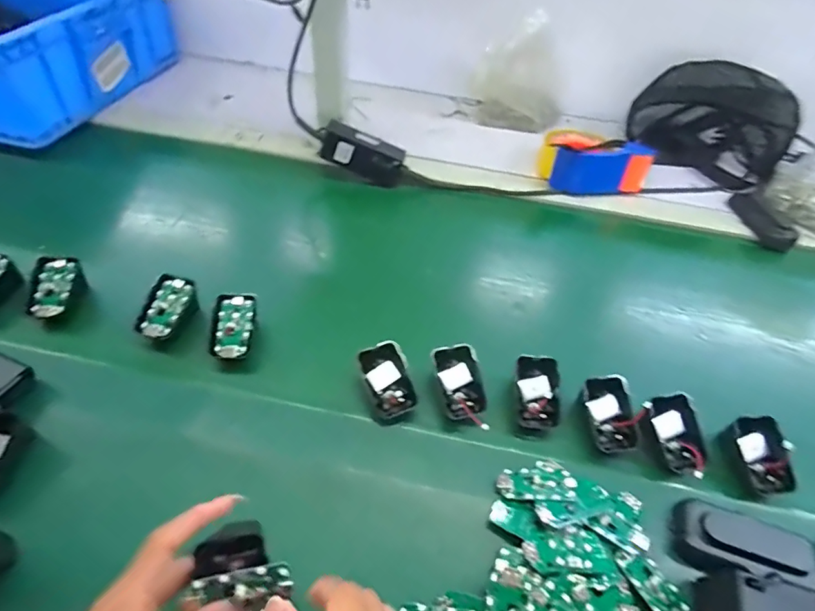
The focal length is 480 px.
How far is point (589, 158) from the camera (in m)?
0.693
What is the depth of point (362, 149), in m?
0.663
